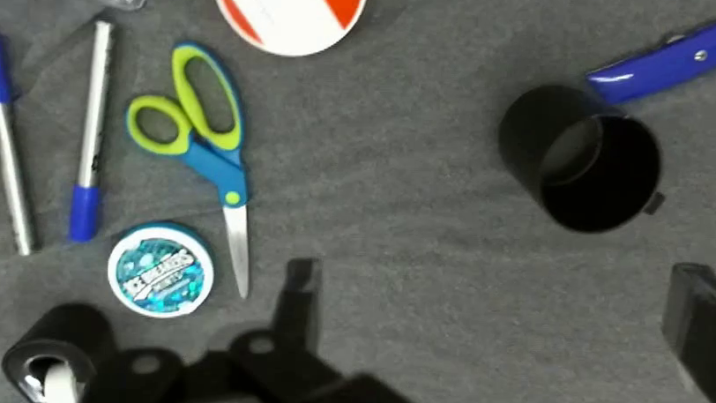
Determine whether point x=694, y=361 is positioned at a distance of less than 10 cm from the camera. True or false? false
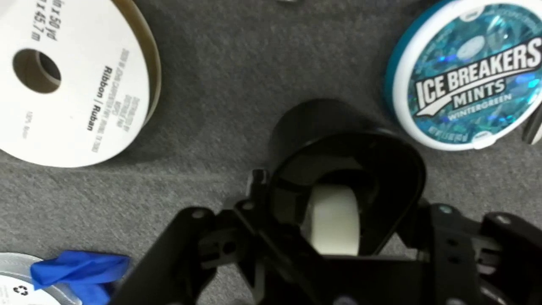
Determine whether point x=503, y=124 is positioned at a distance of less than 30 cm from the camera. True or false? true
